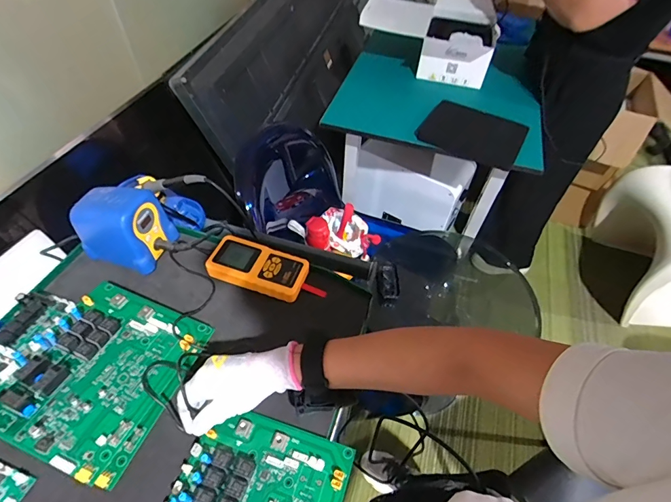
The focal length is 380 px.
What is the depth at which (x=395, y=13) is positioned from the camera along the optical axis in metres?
1.209

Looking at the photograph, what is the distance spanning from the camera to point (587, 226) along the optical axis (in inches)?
63.48

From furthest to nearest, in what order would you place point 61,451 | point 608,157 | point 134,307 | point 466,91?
point 608,157
point 466,91
point 134,307
point 61,451

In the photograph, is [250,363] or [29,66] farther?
[29,66]

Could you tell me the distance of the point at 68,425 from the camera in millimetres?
409

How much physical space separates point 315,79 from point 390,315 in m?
0.927

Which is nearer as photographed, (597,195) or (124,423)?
(124,423)

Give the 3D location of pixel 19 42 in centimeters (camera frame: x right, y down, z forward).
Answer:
(-123.1, -81.3, 147.3)

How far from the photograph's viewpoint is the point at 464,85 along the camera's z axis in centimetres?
113.1

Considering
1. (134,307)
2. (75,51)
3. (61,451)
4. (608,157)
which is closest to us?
(61,451)

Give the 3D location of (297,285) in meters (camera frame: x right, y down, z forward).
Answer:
(-0.056, 0.051, 0.551)

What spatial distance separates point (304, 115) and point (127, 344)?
1.066 metres

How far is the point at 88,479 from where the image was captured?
0.378m

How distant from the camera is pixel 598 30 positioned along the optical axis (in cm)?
87.7

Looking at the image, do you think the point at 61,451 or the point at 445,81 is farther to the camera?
the point at 445,81

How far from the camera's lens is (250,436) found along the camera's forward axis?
43.7 cm

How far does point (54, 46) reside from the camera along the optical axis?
1.487 metres

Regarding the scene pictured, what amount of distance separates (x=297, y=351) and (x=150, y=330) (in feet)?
0.761

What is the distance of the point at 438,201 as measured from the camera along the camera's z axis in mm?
1219

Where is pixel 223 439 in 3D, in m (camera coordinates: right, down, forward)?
(-0.129, 0.217, 0.435)

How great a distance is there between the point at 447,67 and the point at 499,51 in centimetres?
27.3

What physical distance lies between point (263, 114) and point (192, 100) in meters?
0.266

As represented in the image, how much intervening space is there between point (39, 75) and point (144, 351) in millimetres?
1677
